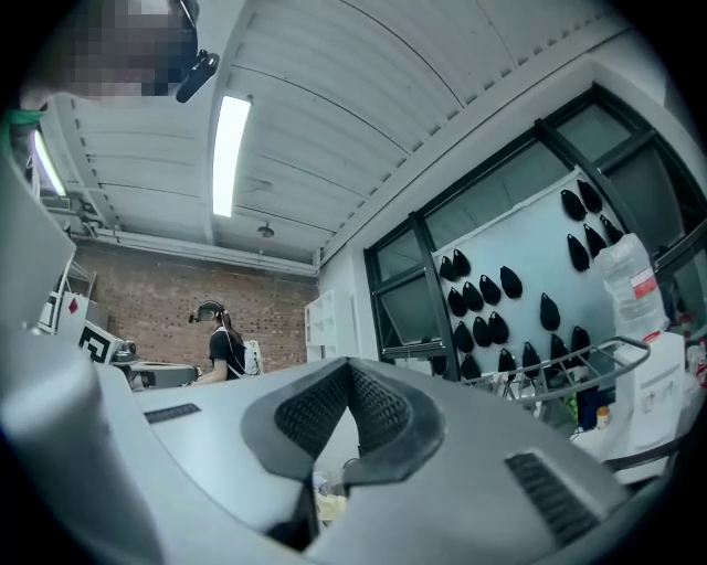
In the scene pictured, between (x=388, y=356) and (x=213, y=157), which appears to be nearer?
(x=213, y=157)

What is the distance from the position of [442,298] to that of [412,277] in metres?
0.416

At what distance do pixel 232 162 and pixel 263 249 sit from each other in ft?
6.213

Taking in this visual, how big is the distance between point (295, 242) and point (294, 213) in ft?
2.151

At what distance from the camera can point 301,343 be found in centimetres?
261.2

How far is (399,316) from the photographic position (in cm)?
208.9

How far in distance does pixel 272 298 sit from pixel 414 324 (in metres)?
2.219

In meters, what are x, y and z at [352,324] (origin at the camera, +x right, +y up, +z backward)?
(0.044, -0.585, -1.987)

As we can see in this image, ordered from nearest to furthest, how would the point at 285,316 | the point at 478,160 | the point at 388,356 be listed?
the point at 478,160 < the point at 388,356 < the point at 285,316

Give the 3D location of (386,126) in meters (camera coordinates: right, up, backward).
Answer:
(0.337, 1.384, -1.204)

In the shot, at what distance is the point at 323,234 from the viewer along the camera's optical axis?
262.3cm

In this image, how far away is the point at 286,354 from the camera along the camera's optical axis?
7.930ft

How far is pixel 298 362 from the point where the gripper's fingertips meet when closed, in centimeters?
283.4

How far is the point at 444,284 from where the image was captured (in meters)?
1.537

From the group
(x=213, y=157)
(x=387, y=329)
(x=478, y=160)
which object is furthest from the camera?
(x=387, y=329)

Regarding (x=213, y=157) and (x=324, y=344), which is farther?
(x=324, y=344)

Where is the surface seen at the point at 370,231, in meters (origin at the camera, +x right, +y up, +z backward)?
(0.286, 0.619, -2.190)

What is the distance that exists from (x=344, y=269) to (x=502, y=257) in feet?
6.434

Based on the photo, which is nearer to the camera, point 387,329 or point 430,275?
point 430,275

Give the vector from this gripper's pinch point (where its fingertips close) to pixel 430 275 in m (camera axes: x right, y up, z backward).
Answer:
(0.823, 0.071, -1.478)

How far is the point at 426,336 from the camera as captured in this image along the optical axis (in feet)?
5.720

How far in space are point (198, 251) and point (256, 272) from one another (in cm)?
99.1

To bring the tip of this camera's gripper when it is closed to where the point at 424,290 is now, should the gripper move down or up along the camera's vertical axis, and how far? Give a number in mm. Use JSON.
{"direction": "down", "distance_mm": 104}

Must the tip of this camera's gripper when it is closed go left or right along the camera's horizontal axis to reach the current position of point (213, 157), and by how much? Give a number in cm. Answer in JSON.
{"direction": "left", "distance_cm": 107.0}

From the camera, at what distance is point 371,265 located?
252.0 centimetres

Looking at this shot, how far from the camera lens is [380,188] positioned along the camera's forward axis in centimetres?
187.1

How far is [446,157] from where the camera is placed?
4.073 ft
